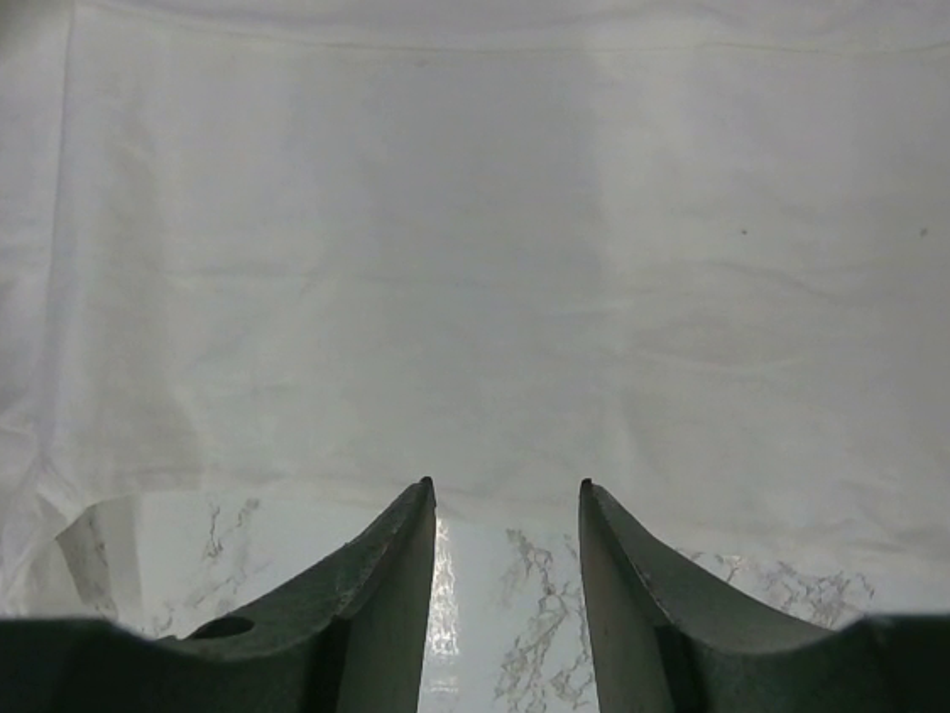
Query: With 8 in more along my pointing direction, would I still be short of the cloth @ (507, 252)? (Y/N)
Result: N
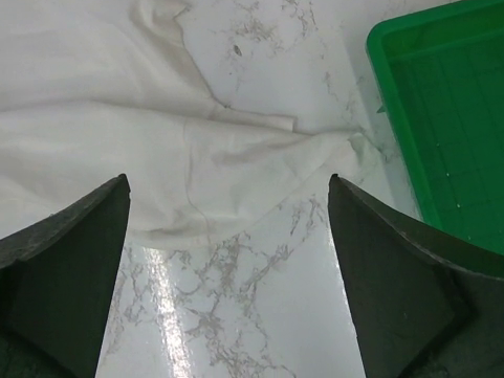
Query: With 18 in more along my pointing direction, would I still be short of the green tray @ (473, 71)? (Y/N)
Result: N
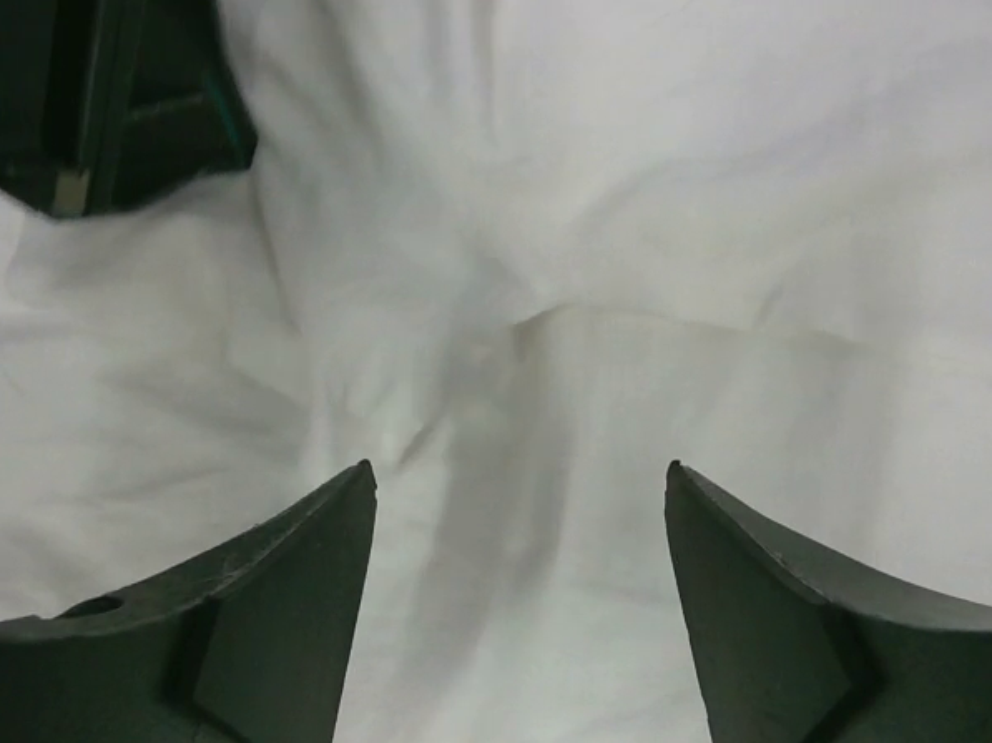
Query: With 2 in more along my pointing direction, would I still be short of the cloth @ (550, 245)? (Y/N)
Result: Y
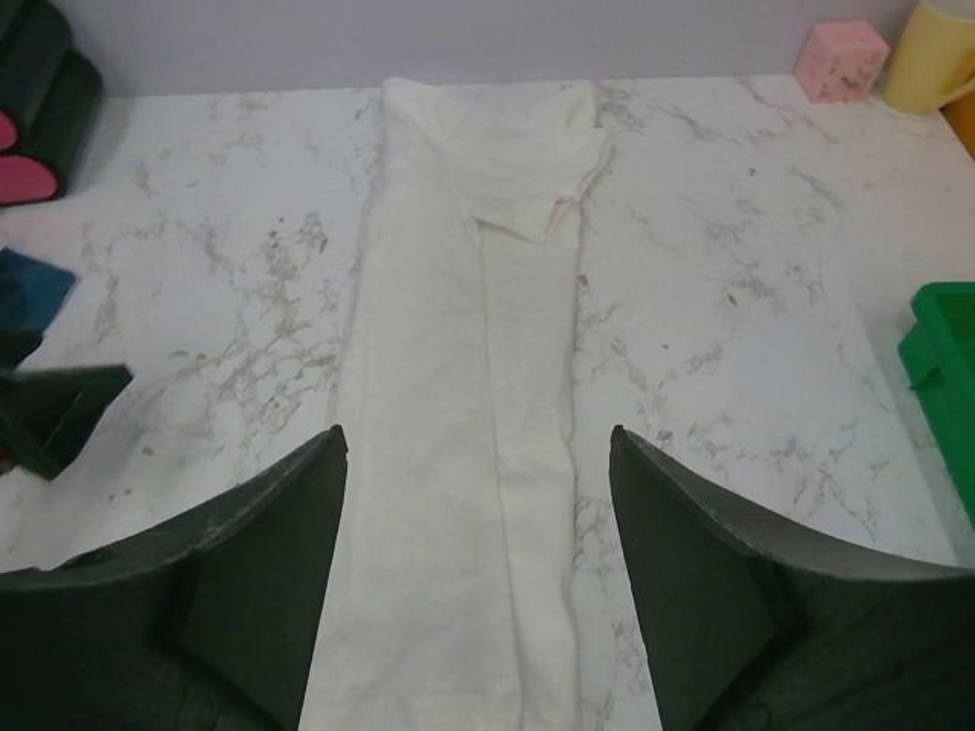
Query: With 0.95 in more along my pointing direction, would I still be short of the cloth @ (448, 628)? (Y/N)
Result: Y
